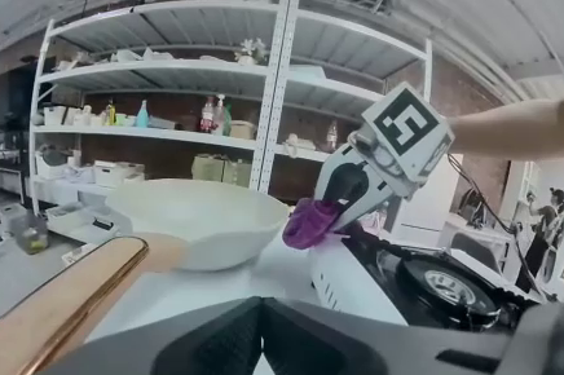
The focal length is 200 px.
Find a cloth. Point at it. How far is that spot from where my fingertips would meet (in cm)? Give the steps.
Where the fingertips would meet: at (269, 294), depth ~ 11.0 cm
Cloth: at (311, 221), depth ~ 23.1 cm
Ahead = object depth - fingertip depth = 23.1 - 11.0 = 12.1 cm
Right of the fingertips ~ 5.8 cm
Down from the fingertips ~ -3.3 cm
Total distance = sqrt(ahead**2 + right**2 + down**2) = sqrt(12.1**2 + 5.8**2 + (-3.3)**2) = 13.8 cm
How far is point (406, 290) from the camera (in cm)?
15.8
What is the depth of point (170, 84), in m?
1.392
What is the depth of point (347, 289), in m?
0.169
